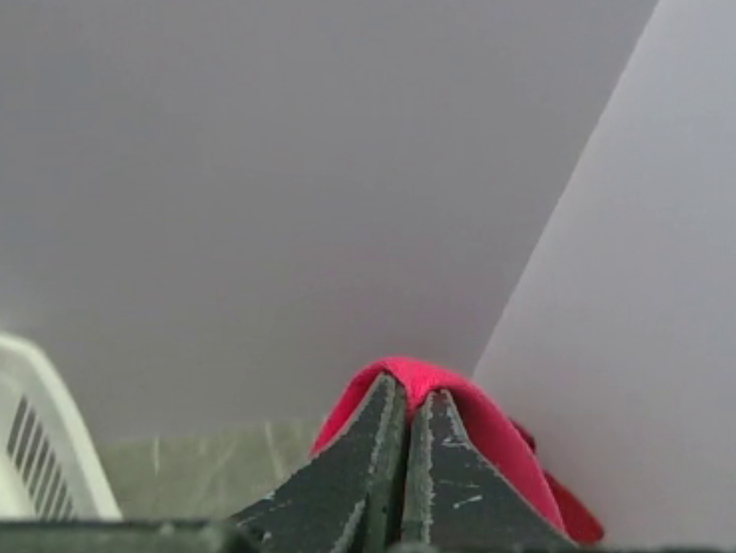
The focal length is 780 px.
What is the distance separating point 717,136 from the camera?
3.044 feet

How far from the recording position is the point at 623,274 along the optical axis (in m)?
1.031

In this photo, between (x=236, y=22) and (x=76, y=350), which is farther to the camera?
(x=76, y=350)

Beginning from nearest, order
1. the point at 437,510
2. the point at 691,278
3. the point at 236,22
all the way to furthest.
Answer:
the point at 437,510 → the point at 236,22 → the point at 691,278

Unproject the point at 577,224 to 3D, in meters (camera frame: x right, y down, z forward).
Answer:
(0.300, -0.074, 1.096)

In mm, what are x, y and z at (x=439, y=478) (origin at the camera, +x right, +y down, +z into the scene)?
(9, 24, 92)

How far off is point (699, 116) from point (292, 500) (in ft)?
3.238

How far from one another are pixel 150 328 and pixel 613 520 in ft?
2.134

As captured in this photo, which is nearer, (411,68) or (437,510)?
(437,510)

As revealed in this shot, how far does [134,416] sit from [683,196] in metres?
0.725

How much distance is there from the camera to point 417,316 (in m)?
1.110

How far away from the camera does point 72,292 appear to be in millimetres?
819

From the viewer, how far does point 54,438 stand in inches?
29.42

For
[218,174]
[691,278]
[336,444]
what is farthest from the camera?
[691,278]

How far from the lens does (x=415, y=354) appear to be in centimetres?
115.2

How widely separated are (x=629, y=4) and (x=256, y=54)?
0.509 metres

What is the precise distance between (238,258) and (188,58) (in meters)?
0.236

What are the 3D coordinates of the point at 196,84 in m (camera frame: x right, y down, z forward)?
(-0.161, -0.181, 0.765)

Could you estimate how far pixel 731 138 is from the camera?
2.996ft

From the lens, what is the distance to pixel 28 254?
77.4 cm

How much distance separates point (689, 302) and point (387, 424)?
92.8 centimetres

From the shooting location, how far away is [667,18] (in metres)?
0.988
